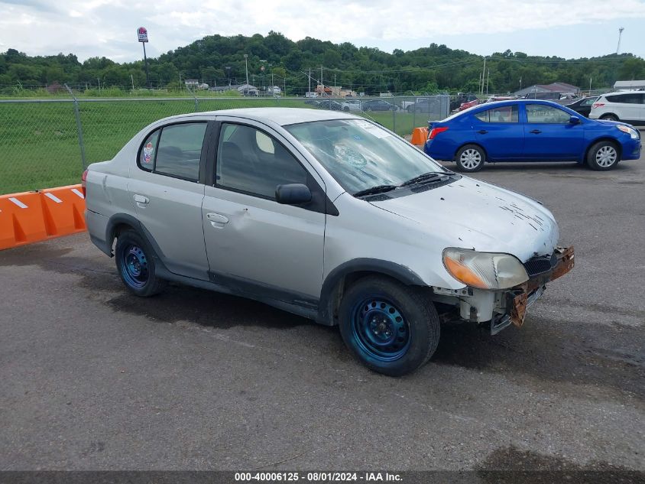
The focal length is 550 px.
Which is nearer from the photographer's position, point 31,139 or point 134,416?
point 134,416

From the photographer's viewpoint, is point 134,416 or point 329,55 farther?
point 329,55

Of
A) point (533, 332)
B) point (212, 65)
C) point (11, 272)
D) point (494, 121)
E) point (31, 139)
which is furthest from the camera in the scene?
point (212, 65)

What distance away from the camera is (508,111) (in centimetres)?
1244

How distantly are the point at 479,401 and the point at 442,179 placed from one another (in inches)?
75.5

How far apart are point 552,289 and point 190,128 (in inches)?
146

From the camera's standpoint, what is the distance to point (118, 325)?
15.9ft

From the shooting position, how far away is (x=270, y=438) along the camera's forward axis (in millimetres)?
3148

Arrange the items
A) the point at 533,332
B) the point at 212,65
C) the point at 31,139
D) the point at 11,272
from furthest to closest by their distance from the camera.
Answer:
the point at 212,65 > the point at 31,139 > the point at 11,272 > the point at 533,332

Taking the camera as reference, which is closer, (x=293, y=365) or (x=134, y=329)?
(x=293, y=365)

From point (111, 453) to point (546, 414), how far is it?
8.23 feet

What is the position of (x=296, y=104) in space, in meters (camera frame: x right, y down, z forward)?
(-0.88, -4.72, 19.00)

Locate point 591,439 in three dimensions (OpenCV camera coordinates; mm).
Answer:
(1481, 1084, 3046)

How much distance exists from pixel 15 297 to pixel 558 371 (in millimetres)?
5053

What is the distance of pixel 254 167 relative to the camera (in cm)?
438

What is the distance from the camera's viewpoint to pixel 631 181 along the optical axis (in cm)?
1107

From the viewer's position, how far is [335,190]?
12.7ft

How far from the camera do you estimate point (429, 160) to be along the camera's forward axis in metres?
5.04

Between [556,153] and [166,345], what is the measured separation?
10.6 m

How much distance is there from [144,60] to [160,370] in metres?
49.5

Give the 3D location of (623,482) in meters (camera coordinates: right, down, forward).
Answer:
(1.48, 1.17, 2.71)

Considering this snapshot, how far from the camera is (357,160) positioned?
4.30 metres

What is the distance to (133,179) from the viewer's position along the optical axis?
17.1 feet
